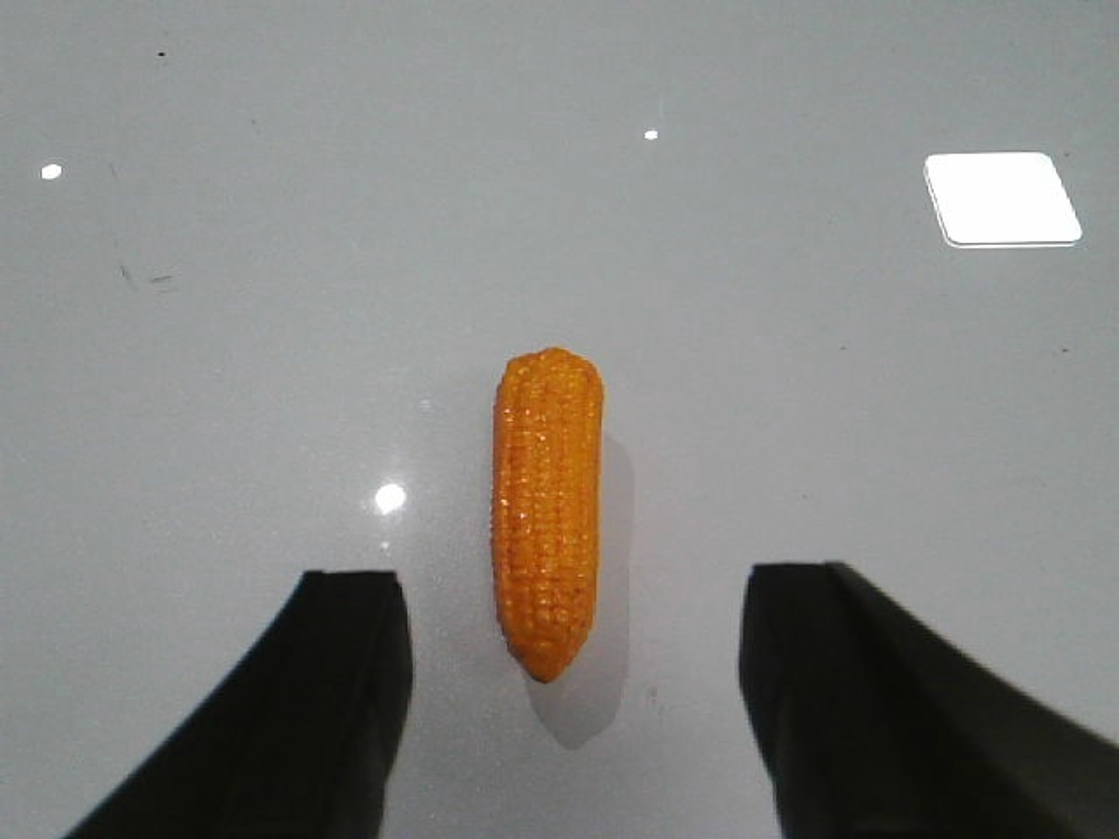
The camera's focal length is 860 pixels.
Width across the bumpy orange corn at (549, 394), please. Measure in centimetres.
roughly 3.9 cm
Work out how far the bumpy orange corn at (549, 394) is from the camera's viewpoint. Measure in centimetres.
roughly 34.3 cm
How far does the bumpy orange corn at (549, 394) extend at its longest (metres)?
roughly 0.131 m
